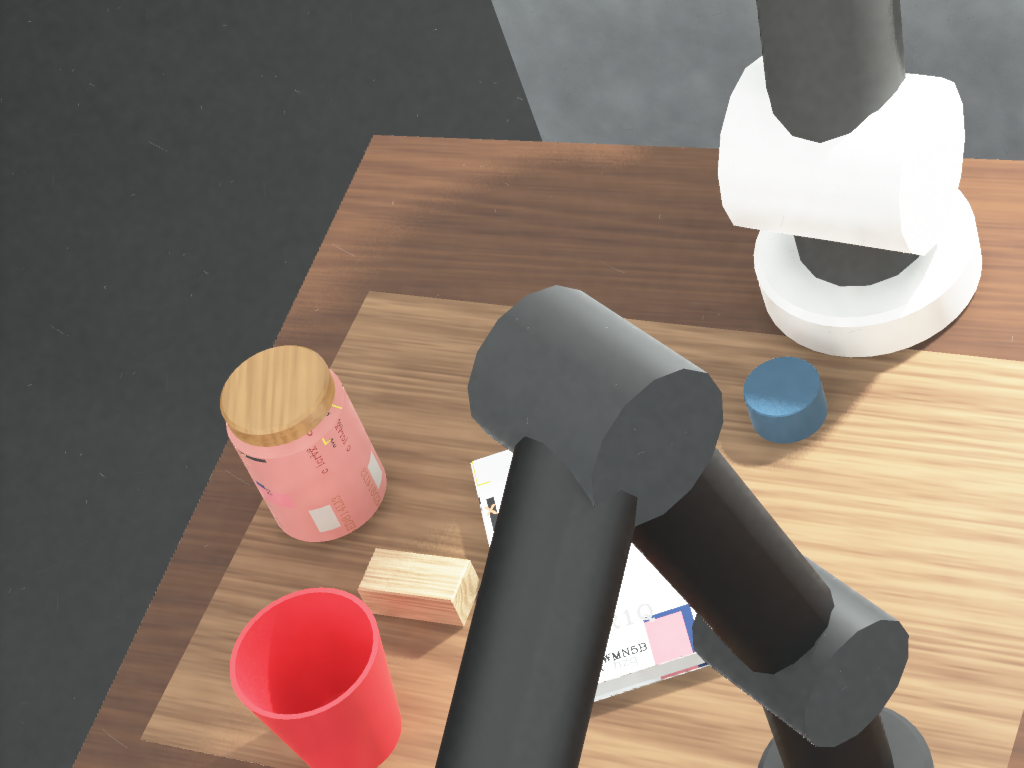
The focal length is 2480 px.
Q: If I'm looking through this camera, how far away is the surface at <194, 70>?
A) 4.61 meters
B) 3.08 meters
C) 2.06 meters
D) 6.89 meters
A: B
Q: Please determine how far apart the block at <419, 586> and the cup at <314, 671> are.
A) 0.21 meters
B) 0.35 meters
C) 0.13 meters
D) 0.08 meters
A: D
Q: Between the jar at <303, 443> and the cylinder at <785, 399>, how far is it?
A) 0.28 meters
B) 0.46 meters
A: A
Q: How far does the block at <419, 586> lie from the point of view of this shot?
A) 0.80 meters
B) 1.40 meters
C) 0.46 meters
A: B
Q: Is the surface at <83, 631> nearer the camera than the cylinder at <785, 399>, or is it the reverse?
A) the cylinder at <785, 399>
B) the surface at <83, 631>
A: A
Q: I'd like the distance from the camera to the jar at <303, 443>.
A) 2.10 meters
B) 1.41 meters
A: B
